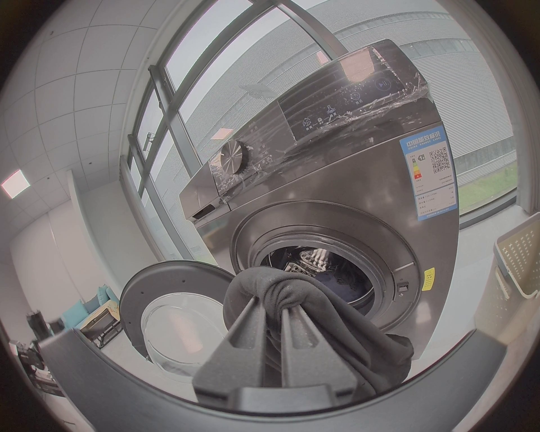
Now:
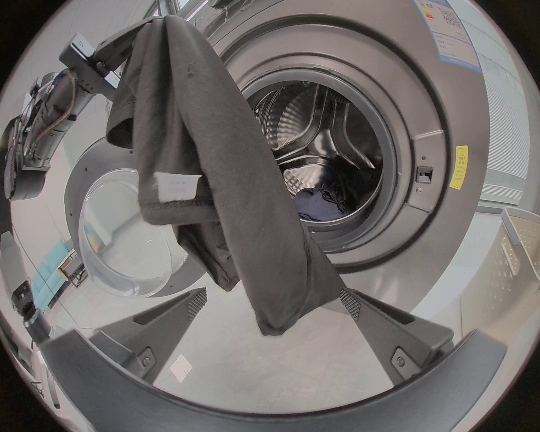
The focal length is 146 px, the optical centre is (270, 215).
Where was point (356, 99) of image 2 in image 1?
[350, 257]
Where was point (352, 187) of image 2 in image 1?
[359, 271]
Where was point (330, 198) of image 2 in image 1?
[342, 282]
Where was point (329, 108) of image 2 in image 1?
hidden
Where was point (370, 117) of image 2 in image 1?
[361, 267]
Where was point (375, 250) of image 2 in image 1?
[379, 326]
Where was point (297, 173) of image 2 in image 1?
[311, 255]
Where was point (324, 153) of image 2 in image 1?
hidden
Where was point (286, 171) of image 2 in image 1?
[301, 254]
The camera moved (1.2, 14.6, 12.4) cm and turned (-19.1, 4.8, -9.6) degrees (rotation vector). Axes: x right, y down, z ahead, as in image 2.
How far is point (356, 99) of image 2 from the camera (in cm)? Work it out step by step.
Match in image 1: (350, 257)
Lens distortion: too large to triangulate
Estimated depth ~ 12.2 cm
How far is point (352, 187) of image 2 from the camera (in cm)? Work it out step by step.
Match in image 1: (359, 271)
Lens distortion: too large to triangulate
Estimated depth ~ 34.7 cm
